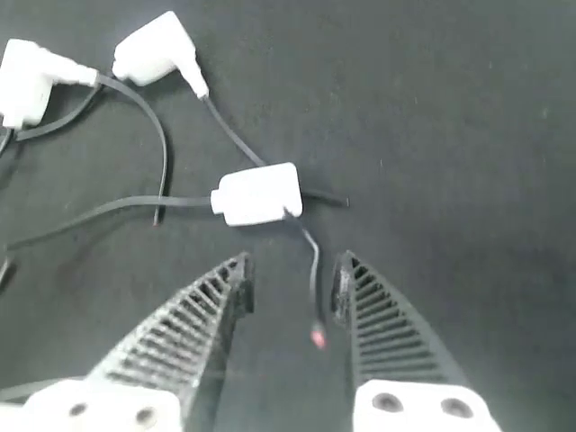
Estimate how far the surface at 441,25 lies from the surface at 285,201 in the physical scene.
17.9 centimeters
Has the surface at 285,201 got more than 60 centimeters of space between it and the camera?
No
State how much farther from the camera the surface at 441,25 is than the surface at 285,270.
3.9 centimeters
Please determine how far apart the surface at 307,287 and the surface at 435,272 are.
7.9 centimeters
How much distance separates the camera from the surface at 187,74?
28.0 centimeters
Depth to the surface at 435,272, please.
25.3 centimeters
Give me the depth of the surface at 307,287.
25.4 centimeters
